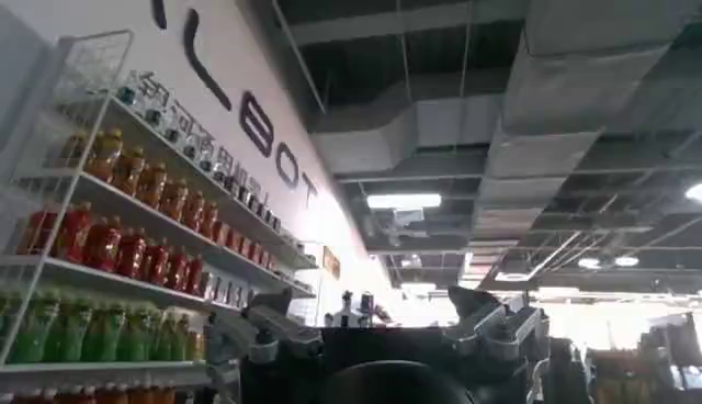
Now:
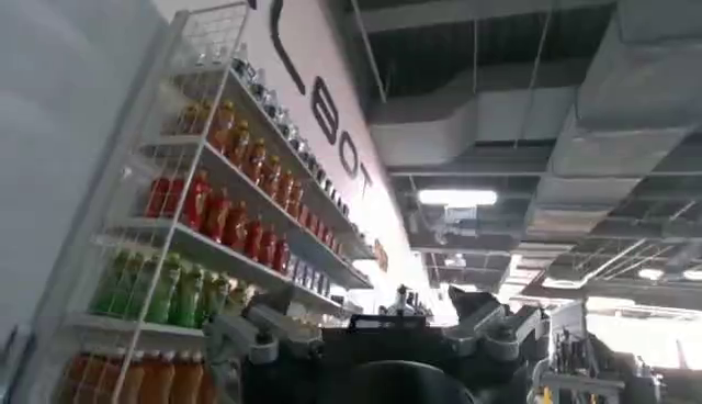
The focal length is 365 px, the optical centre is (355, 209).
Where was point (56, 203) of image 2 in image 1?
out of view
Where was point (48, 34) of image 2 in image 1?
out of view
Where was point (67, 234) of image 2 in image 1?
out of view
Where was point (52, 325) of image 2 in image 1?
out of view
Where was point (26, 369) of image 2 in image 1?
out of view
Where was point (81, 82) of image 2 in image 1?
out of view
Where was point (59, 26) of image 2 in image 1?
out of view
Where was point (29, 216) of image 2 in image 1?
out of view
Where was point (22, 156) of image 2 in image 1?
out of view
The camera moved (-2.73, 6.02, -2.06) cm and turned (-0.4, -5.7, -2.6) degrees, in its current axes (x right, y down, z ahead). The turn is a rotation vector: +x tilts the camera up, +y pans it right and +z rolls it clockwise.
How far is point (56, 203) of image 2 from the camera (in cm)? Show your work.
In image 1: out of view, so can't triangulate
Estimated depth: about 104.4 cm
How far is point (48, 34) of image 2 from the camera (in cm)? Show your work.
In image 1: out of view, so can't triangulate
Estimated depth: about 101.6 cm
